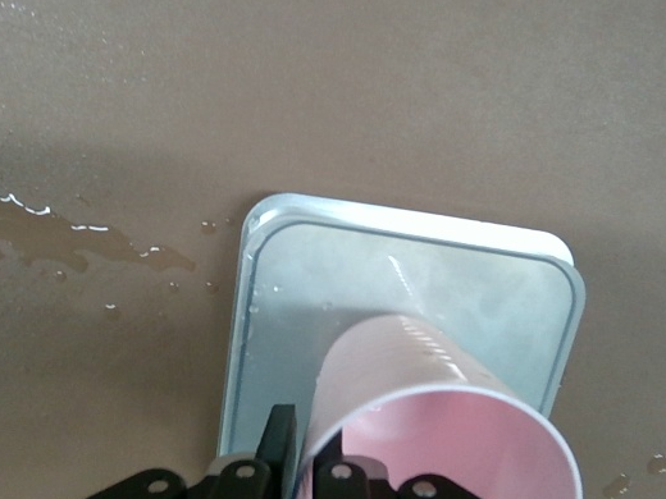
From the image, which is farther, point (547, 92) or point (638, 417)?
point (638, 417)

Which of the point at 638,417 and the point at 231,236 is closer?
the point at 231,236

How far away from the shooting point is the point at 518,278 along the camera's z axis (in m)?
0.20

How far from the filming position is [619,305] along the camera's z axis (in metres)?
0.24

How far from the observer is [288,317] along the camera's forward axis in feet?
0.65

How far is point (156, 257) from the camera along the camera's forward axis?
226 millimetres

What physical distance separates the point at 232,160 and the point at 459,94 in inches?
4.04

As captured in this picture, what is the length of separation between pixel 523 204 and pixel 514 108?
0.04 m

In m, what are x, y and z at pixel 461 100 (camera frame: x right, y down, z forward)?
(0.056, -0.065, 0.217)

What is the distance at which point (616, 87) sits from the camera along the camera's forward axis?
0.721 ft

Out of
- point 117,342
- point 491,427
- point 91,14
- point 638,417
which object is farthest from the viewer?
point 638,417

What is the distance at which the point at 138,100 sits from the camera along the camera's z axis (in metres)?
0.21

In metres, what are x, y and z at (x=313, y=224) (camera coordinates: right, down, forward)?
(-0.008, -0.010, 0.193)

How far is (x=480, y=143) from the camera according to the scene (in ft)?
0.73

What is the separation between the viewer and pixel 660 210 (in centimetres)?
23.3

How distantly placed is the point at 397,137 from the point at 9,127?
0.17 m

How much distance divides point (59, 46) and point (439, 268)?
17.9cm
